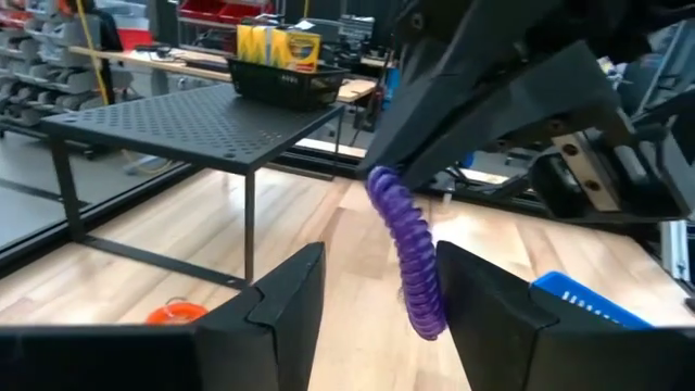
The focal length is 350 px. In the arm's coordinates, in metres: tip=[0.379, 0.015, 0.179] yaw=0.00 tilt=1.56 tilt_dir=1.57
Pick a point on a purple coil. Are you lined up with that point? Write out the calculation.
Purple coil: pixel (392, 199)
Spot straight below the gripper: (382, 260)
Error right in the picture ≈ -0.001 m
Error up in the picture ≈ -0.005 m, ignoring height (the point only appears above the landing spot because of the viewpoint)
Picture right, in the arm's axes = (cos(yaw), sin(yaw)) = (cos(0.00), sin(0.00)) = (1.000, 0.000)
Picture up, in the arm's axes = (-sin(yaw), cos(yaw)) = (0.000, 1.000)
Move = error right × picture right + error up × picture up = -0.001 × (1.000, 0.000) + (-0.005) × (0.000, 1.000) = (-0.001, -0.005) m
New position = tip + move = (0.379, 0.015) + (-0.001, -0.005) = (0.378, 0.010) m
Distance to move = √((-0.001)² + (-0.005)²) = 0.005 m
Lined up (within 0.02 m)? 0.005 < 0.02, so yes
